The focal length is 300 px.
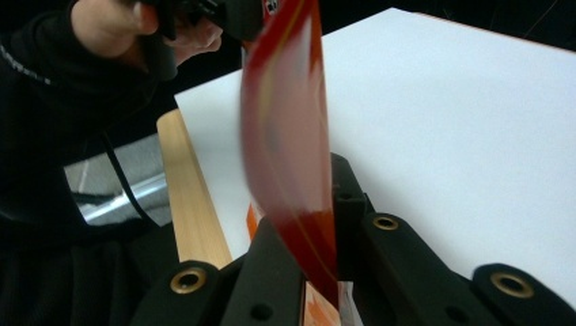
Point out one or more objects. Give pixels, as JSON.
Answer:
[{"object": "red film", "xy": [290, 136]}]

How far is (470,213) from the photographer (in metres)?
0.26

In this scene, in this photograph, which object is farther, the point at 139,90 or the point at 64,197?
the point at 64,197

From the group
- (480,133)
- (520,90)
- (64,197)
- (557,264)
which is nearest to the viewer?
(557,264)

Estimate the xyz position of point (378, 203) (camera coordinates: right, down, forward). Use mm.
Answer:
(89, 38, 286)

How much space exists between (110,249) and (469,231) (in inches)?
15.39

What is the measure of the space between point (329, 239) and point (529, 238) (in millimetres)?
243

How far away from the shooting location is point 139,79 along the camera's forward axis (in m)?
0.27

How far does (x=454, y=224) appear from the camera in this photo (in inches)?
9.95

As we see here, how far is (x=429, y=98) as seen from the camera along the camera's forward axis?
0.39 meters

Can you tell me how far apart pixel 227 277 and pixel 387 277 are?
3.4 cm

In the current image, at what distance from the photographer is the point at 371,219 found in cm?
7.7

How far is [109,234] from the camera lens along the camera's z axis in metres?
0.43

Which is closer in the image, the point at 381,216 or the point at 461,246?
the point at 381,216

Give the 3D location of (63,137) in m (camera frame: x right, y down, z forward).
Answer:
(-0.267, -0.031, 0.349)

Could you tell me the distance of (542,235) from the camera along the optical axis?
0.23 metres

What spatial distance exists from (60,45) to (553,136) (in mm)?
461

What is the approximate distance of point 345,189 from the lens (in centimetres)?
8.5
